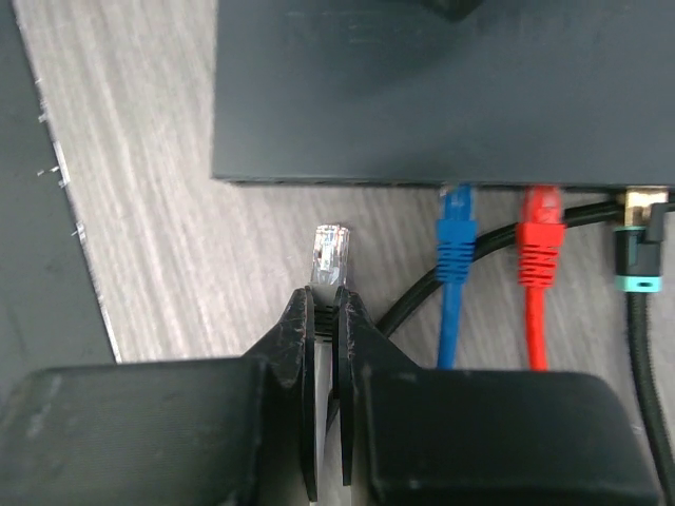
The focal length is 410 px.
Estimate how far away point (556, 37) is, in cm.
12.8
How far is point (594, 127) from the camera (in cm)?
12.7
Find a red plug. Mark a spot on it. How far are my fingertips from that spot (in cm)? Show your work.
Where the fingertips would meet: pixel (331, 302), depth ~ 14.9 cm
Red plug: pixel (540, 231), depth ~ 13.6 cm
Ahead = object depth - fingertip depth = 13.6 - 14.9 = -1.3 cm
Right of the fingertips ~ 7.0 cm
Down from the fingertips ~ -2.5 cm
Straight-line distance = sqrt(ahead**2 + right**2 + down**2) = sqrt((-1.3)**2 + 7.0**2 + (-2.5)**2) = 7.5 cm
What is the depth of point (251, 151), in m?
0.138
